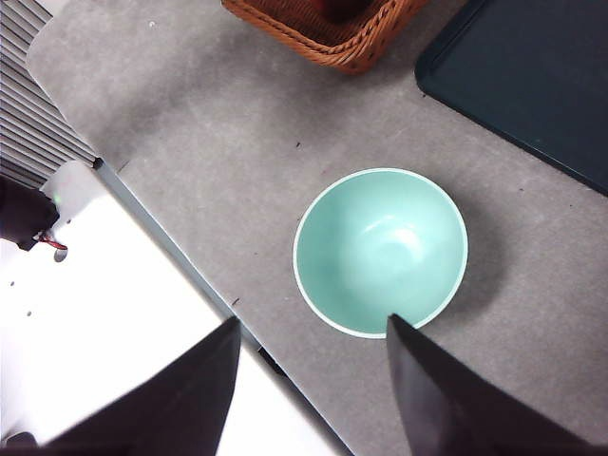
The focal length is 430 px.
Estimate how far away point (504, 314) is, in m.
0.302
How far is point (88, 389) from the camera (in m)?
0.403
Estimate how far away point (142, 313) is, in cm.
41.1
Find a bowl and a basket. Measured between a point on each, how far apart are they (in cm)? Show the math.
Bowl: pixel (381, 247), depth ~ 34.5 cm
Basket: pixel (349, 47), depth ~ 34.7 cm
Gap in the image plane ~ 16.4 cm
Depth gap = 34.7 - 34.5 = 0.2 cm
Straight-line distance = sqrt(gap in the image plane**2 + depth gap**2) = sqrt(16.4**2 + 0.2**2) = 16.4 cm
